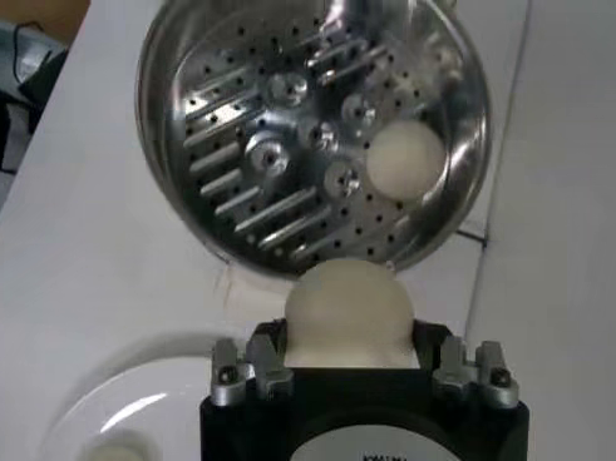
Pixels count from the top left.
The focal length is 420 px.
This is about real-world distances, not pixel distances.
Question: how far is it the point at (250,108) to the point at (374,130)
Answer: 12.3 centimeters

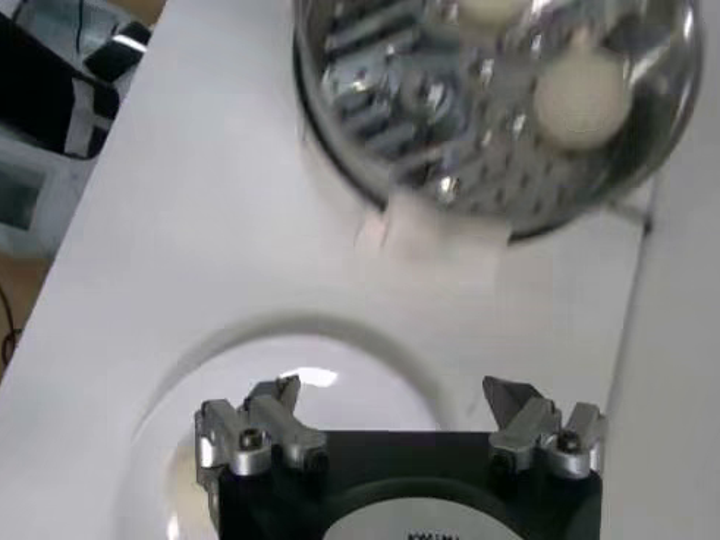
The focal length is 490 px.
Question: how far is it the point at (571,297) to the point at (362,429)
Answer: 26.6 centimeters

